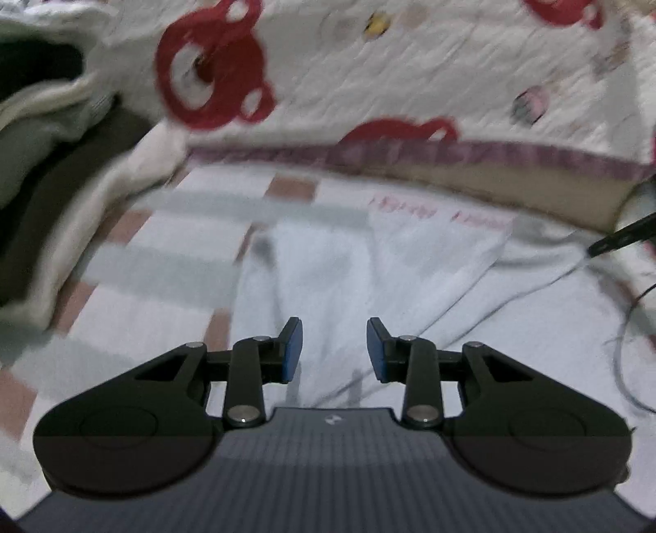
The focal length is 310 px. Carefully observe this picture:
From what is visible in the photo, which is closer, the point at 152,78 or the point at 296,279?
the point at 296,279

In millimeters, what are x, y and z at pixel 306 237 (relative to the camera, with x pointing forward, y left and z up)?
(308, 25, 15)

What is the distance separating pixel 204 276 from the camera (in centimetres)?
25.8

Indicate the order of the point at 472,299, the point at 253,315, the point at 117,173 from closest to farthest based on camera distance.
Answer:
the point at 253,315 < the point at 472,299 < the point at 117,173

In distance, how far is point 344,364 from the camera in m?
0.212

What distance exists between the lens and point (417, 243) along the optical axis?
320 millimetres

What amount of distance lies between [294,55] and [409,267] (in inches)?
13.78

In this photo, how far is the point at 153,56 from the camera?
38.1 cm

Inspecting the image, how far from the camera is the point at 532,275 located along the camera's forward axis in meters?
0.306

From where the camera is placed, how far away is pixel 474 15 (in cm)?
30.9

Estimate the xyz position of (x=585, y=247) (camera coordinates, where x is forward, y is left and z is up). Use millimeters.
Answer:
(374, -416, 8)

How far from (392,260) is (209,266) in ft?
0.571

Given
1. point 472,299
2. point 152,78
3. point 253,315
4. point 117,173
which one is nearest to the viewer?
point 253,315

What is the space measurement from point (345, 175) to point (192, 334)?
11.44 inches

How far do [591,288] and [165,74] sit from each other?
0.746 metres

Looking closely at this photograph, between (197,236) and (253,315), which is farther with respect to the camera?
(197,236)

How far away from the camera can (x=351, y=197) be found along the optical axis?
1.218 feet

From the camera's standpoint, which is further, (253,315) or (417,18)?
(417,18)

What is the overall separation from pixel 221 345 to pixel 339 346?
0.294 ft

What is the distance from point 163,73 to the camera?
0.406m

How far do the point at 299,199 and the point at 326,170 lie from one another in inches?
3.30

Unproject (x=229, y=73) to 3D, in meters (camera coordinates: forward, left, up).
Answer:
(0.412, 0.163, 0.286)

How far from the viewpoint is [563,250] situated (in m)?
0.350
